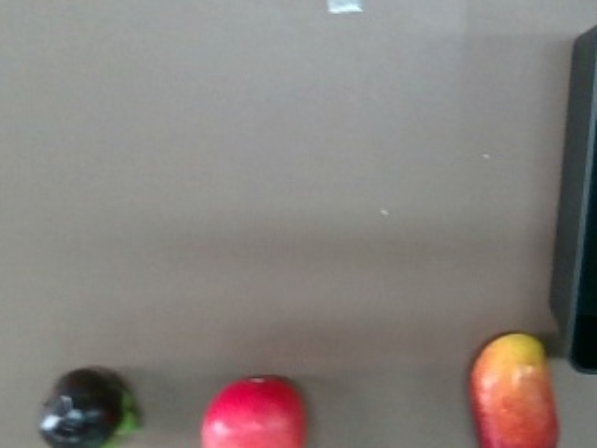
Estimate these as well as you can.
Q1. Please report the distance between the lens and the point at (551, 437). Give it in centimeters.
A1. About 54.7 cm

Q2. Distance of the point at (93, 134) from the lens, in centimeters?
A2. About 58.7 cm

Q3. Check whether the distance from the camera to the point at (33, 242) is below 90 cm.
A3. Yep

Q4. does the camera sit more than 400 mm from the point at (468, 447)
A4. Yep

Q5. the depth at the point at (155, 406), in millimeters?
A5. About 625 mm

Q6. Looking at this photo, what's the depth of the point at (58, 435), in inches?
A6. About 22.6 in

